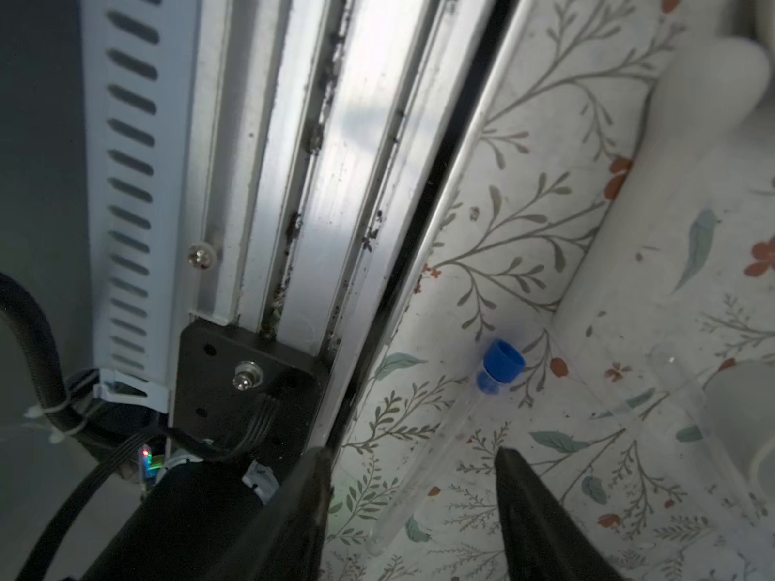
The lateral move that lines the hand up with the white pestle at (701,96) is 8.2 centimetres to the right.
Lining my fingers up with the rail-side tube at (446,447) takes a sideways move of 1.9 centimetres to the right.
The aluminium rail at (334,150) lies roughly 10.4 centimetres from the fingertips.
Along the tool axis, the white pestle at (701,96) sits beyond the tool tip by 4.0 centimetres.
